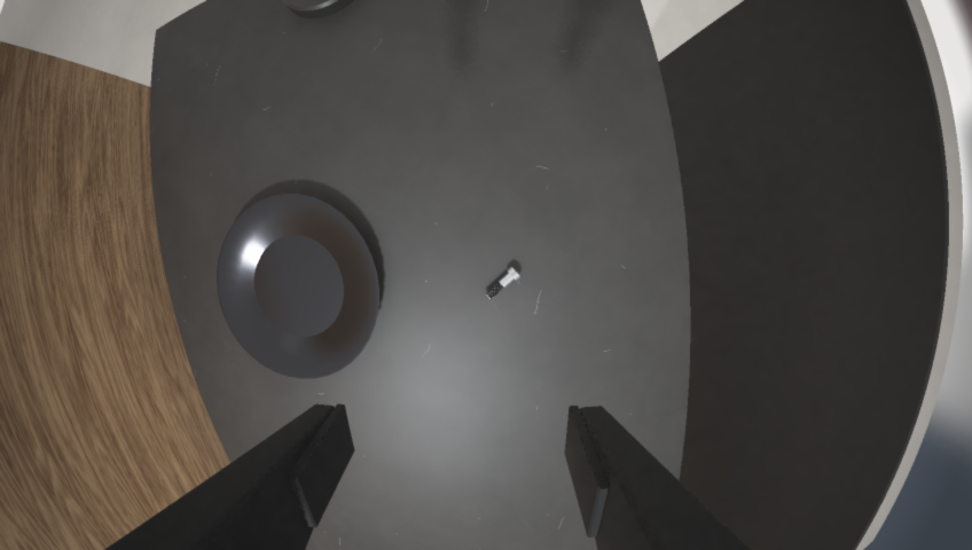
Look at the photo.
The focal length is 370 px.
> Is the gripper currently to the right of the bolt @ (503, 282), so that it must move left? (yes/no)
no
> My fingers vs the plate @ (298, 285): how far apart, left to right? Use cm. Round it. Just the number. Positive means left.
+17
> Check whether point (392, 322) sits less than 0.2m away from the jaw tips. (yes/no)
no
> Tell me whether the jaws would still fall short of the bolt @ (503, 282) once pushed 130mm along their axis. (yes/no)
yes
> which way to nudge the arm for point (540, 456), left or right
right
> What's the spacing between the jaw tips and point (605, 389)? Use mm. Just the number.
294
